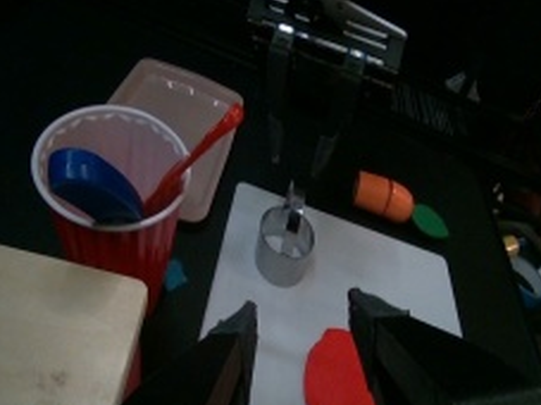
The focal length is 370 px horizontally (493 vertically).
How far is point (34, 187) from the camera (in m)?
0.34
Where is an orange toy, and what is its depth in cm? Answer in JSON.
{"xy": [384, 191], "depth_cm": 44.4}
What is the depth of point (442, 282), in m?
0.44
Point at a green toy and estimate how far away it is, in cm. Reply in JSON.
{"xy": [432, 222], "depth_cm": 47.9}
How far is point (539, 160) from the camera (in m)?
0.68
